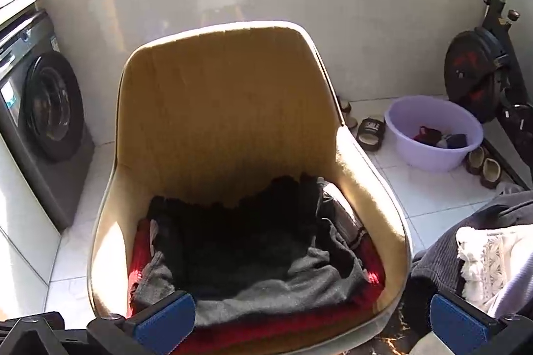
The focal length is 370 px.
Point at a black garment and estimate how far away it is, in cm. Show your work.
Location: (274, 253)
Endpoints: (144, 268), (340, 237)
Size in the image = sqrt((340 - 144)**2 + (268 - 237)**2) = 198 px
True size ~ 33.2 cm
Distance = focal length * true size / size in the image = 370 * 33.2 / 198 = 62.0 cm
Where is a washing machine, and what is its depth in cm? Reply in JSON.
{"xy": [29, 88], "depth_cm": 100.2}
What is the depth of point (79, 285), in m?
1.13
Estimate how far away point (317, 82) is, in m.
0.69
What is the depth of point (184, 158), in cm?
70.1
